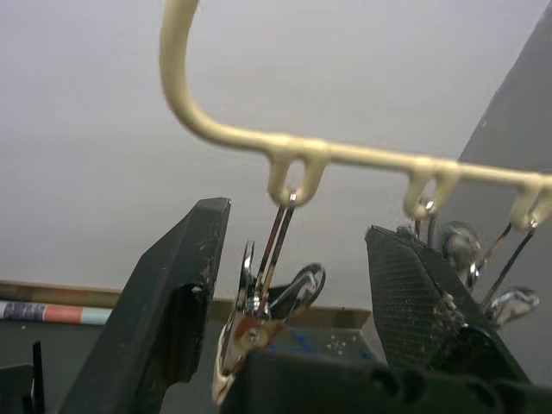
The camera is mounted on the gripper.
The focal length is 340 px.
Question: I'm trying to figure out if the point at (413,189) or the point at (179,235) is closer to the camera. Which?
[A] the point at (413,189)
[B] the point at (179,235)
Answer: [B]

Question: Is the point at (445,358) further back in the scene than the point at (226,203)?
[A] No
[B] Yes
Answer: [A]

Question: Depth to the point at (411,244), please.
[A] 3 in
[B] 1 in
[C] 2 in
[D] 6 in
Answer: [A]

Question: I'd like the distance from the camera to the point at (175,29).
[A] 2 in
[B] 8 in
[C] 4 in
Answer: [C]

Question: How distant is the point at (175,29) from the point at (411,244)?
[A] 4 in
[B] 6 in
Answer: [A]

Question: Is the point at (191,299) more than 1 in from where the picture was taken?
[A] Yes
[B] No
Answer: [A]

